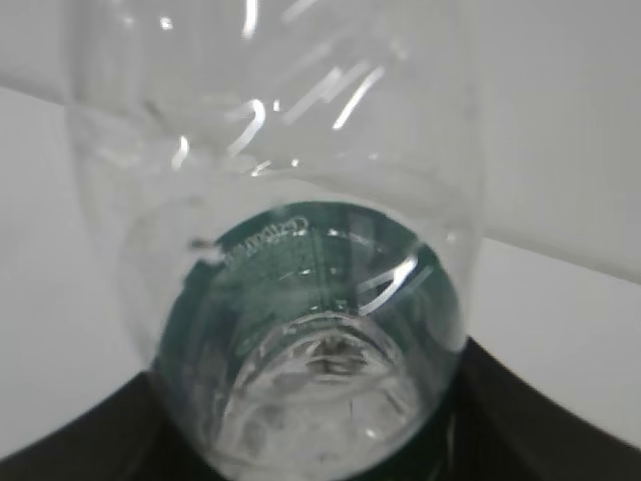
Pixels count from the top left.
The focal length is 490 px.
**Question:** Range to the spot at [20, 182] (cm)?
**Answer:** ~44.2 centimeters

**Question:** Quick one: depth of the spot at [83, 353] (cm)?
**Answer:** ~33.6 centimeters

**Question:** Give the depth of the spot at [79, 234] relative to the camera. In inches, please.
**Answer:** ~16.1 inches

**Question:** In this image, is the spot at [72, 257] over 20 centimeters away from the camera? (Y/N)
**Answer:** Y

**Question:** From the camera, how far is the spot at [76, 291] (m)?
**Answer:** ~0.371 meters

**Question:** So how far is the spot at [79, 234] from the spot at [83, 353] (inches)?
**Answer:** ~4.5 inches

